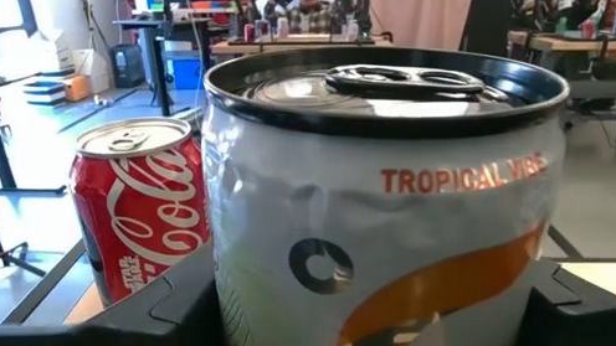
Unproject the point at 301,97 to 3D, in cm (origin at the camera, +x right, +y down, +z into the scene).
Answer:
(-0.1, -1.4, 7.6)

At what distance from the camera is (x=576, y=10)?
126.15 inches

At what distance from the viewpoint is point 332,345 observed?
0.203 feet

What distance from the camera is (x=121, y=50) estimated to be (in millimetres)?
5323

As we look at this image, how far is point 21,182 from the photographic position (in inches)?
109.80

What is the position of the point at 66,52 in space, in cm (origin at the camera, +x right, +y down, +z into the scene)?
(-309.7, -154.5, 509.1)

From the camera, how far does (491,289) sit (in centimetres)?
6.2

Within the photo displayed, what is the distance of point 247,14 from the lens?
324.2cm

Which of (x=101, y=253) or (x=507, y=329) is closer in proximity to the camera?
(x=507, y=329)

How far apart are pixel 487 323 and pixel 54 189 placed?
10.362 ft

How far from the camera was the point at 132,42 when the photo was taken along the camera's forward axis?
5.474 meters

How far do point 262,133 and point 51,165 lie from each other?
3603 millimetres

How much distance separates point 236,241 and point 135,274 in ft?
0.089

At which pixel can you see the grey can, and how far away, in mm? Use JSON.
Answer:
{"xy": [383, 217], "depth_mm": 54}

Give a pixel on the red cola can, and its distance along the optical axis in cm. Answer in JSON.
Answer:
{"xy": [140, 217], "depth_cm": 17.8}

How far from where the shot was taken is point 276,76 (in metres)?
0.088

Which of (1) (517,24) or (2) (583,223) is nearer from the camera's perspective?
(2) (583,223)

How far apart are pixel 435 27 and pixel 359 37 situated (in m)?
1.209

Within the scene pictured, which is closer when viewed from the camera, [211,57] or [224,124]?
[224,124]
